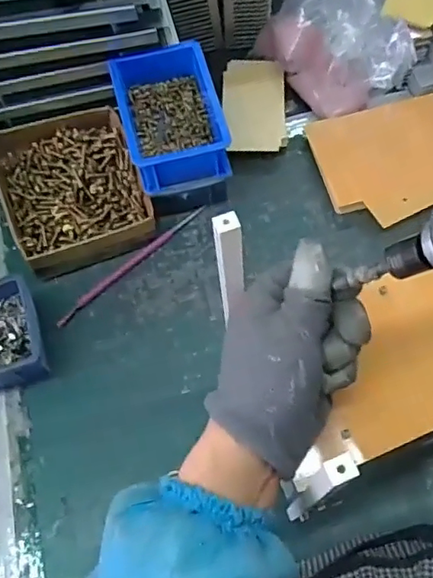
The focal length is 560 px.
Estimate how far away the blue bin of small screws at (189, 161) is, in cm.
58.5
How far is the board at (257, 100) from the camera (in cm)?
67.2
